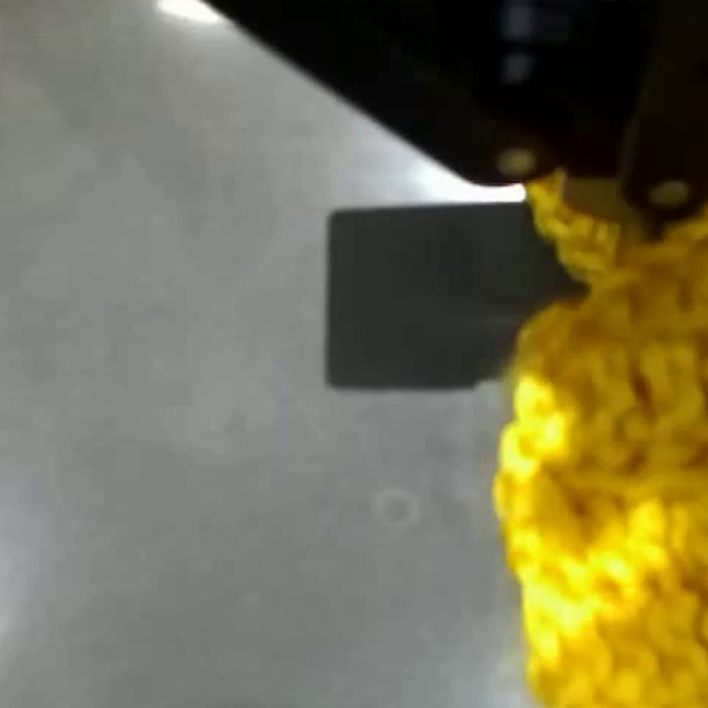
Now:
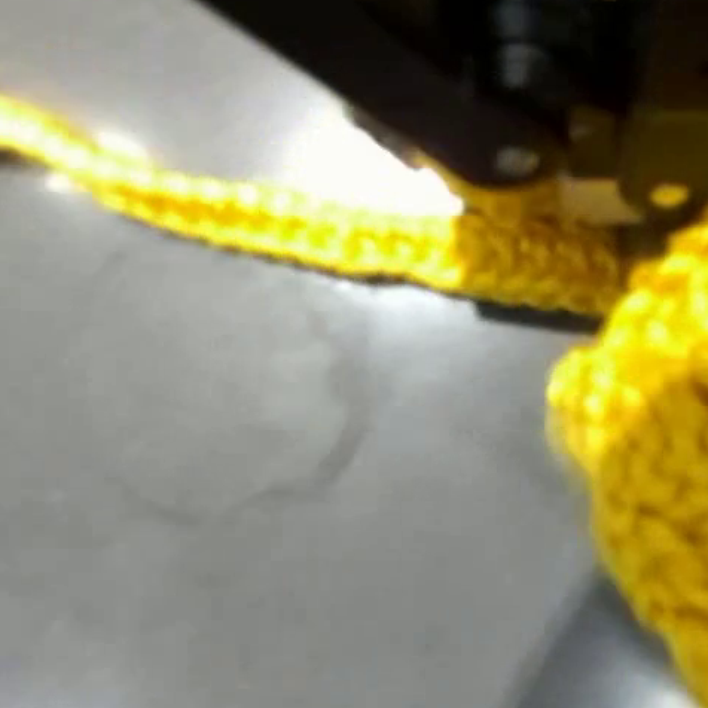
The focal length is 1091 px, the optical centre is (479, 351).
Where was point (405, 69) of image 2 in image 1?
on the gripper
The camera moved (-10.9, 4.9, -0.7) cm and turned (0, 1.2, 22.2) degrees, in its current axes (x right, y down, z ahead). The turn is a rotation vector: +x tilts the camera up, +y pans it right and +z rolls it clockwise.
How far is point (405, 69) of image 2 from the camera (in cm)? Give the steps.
Same point in image 1: it moves with the camera, so can't triangulate
Depth ≈ 9.8 cm
